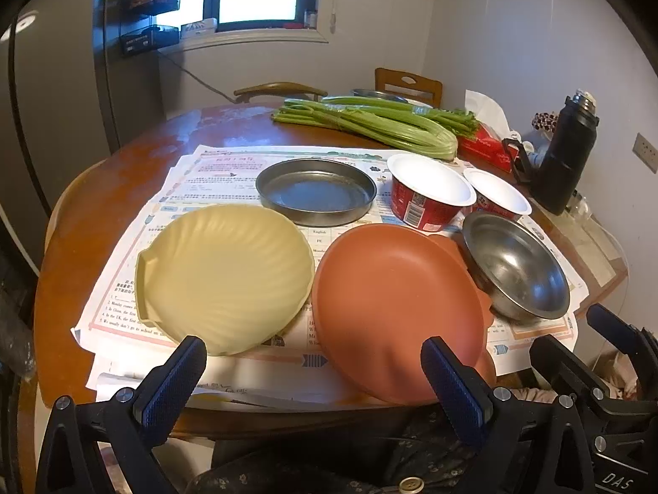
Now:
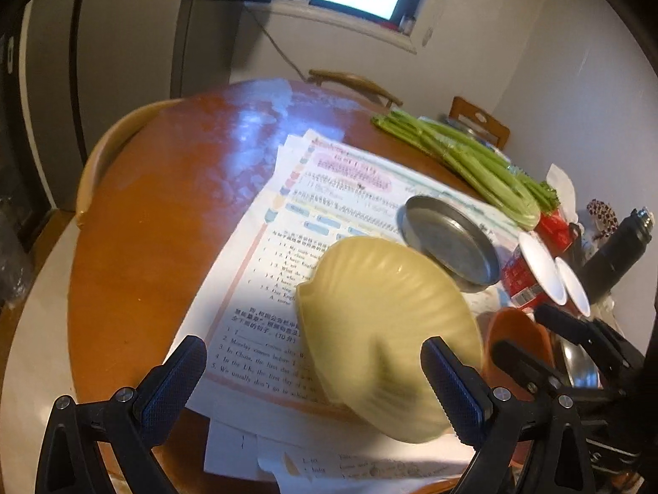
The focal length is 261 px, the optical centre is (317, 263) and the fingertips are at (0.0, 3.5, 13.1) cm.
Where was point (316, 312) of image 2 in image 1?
[156, 270]
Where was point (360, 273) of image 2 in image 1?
[195, 235]
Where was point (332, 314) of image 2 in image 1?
[169, 269]
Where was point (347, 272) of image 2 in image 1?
[183, 238]
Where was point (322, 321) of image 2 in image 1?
[161, 274]
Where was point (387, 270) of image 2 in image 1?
[217, 227]
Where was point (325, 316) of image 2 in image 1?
[162, 271]
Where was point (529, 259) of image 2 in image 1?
[403, 173]
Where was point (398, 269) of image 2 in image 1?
[229, 223]
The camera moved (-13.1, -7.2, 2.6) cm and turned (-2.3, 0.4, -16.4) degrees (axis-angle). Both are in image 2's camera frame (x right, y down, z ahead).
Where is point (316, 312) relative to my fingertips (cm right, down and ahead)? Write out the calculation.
In image 1: (156, 270)
Lens distortion: too large to triangulate
Estimated depth ≈ 16.3 cm
Right of the camera = (x - centre x) × depth / focal length = (316 - 317) × 16.3 / 261 = -0.1 cm
Down from the camera = (y - centre y) × depth / focal length = (312 - 263) × 16.3 / 261 = 3.1 cm
Offset = (right, down, depth) - fingertips = (-0.1, 3.1, 16.3) - (0.0, 3.5, 13.1) = (-0.1, -0.4, 3.2) cm
Would the fingertips close on that exact spot? no
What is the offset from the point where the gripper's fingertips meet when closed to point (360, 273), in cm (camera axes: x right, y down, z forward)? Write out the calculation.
In image 1: (195, 235)
Lens distortion: small
With the camera's turn undone = (195, 235) rotated by (2.3, -0.4, 16.4) degrees = (206, 190)
Parallax in x = 206 - 360 = -154 px
Pixels from centre = 206 - 317 = -111 px
Depth = (focal length × move right - pixels from centre × move ahead) / parallax = (261 × (-13.1) - (-111) × 2.6) / (-154) = (-3419.1 - (-288.6)) / (-154) = -3130.5 / (-154) = 20.3 cm
Right of the camera = (x - centre x) × depth / focal length = (360 - 317) × 20.3 / 261 = 3.3 cm
Down from the camera = (y - centre y) × depth / focal length = (273 - 263) × 20.3 / 261 = 0.8 cm
Offset = (right, down, depth) - fingertips = (3.3, 0.8, 20.3) - (0.0, 3.5, 13.1) = (3.3, -2.7, 7.2) cm
Would the fingertips close on that exact spot? no
